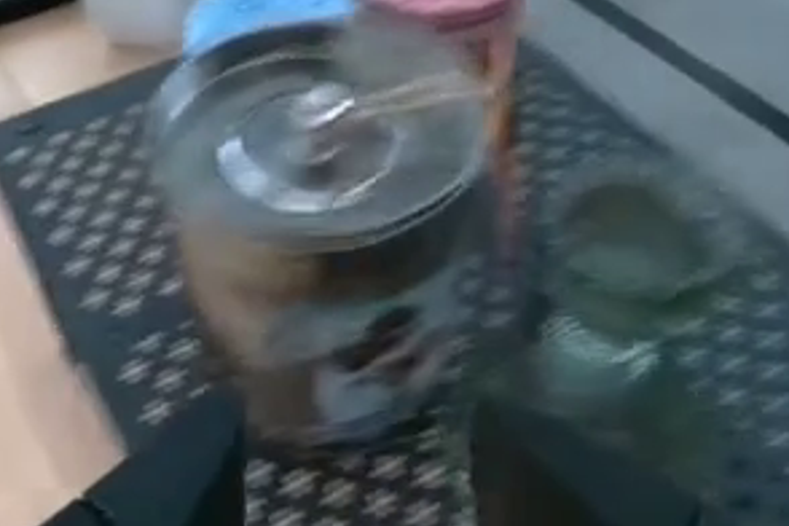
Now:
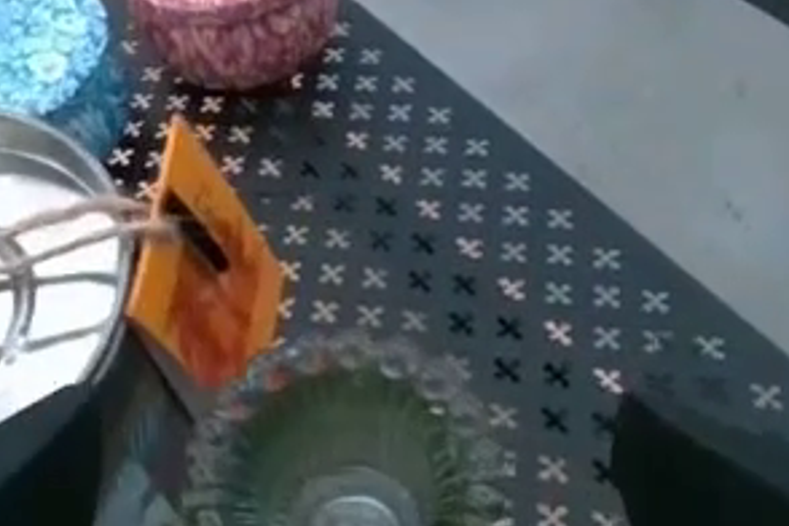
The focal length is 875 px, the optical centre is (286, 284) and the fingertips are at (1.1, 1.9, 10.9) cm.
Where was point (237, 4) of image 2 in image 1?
[457, 11]
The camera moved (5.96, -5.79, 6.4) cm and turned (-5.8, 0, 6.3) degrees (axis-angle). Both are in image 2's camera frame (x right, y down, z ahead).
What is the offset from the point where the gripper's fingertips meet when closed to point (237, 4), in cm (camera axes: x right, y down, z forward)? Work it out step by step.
In image 1: (457, 11)
Lens distortion: small
Corrected for the turn = (457, 11) rotated by (5.8, 0, -6.3) degrees = (426, -108)
Disparity in x = 426 - 237 = 189 px
Pixels from centre = 426 - 286 = 140 px
Depth = (focal length * move right - pixels from centre * move ahead) / disparity = (875 * 5.96 - 140 * 6.4) / 189 = (5215 - 896) / 189 = 4319 / 189 = 22.9 cm
Right of the camera = (x - centre x) * depth / focal length = (237 - 286) * 22.9 / 875 = -1.3 cm
Down from the camera = (y - centre y) * depth / focal length = (4 - 284) * 22.9 / 875 = -7.3 cm
From the fingertips = (right, down, depth) - fingertips = (-1.3, -7.3, 22.9) - (1.1, 1.9, 10.9) = (-2.4, -9.2, 12.0) cm
Between the fingers? no
